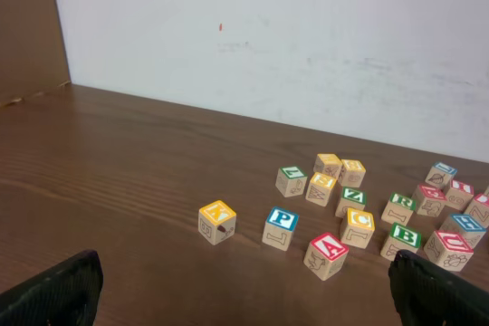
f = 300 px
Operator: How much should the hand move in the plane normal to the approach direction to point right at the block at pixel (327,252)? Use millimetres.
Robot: 82 millimetres right, 132 millimetres down
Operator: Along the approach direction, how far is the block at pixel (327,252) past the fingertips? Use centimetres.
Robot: around 14.9 centimetres
